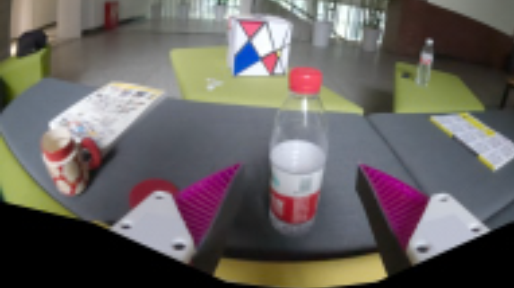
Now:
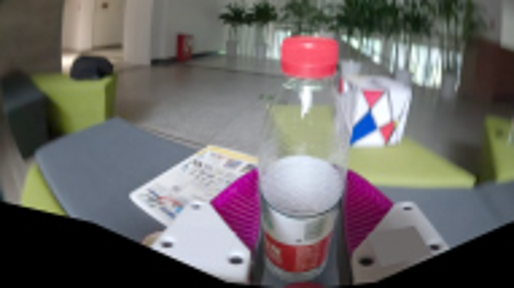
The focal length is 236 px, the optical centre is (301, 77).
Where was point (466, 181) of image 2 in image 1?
[355, 110]
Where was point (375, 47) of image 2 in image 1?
[294, 1]
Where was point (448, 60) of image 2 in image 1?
[370, 15]
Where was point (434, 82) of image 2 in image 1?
[357, 36]
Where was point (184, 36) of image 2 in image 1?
[111, 3]
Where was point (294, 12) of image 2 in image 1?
out of view
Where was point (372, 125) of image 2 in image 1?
[254, 55]
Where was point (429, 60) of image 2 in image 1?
[351, 15]
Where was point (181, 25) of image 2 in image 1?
out of view
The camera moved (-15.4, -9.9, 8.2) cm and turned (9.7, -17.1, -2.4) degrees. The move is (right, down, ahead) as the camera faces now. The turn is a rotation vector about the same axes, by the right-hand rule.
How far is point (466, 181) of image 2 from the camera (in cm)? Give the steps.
In image 1: (355, 110)
Lens distortion: too large to triangulate
Depth by eye ~ 53.7 cm
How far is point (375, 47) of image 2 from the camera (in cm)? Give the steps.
In image 1: (294, 1)
Lens distortion: small
Corrected for the turn = (294, 1) rotated by (-9.7, 17.1, 2.4) degrees = (367, 43)
Shift in x = 367 - 375 = -8 px, too small to triangulate
Depth by eye ~ 483.1 cm
